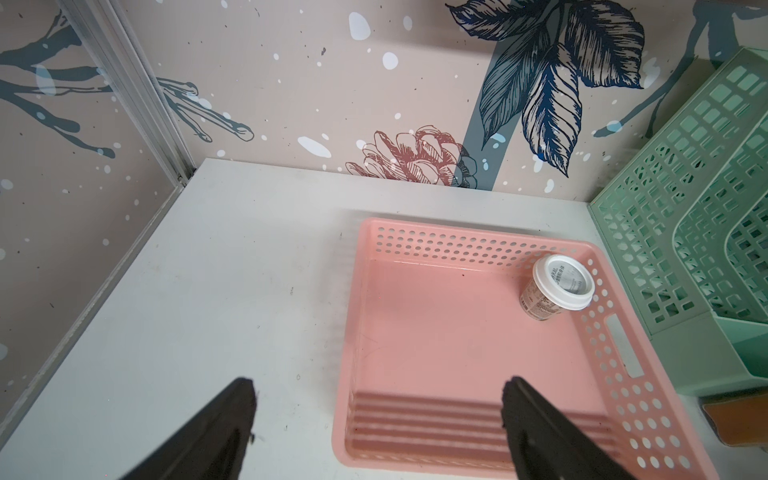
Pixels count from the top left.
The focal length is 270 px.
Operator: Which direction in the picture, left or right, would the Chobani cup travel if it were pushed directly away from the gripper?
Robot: right
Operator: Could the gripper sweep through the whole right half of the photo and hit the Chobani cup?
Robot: yes
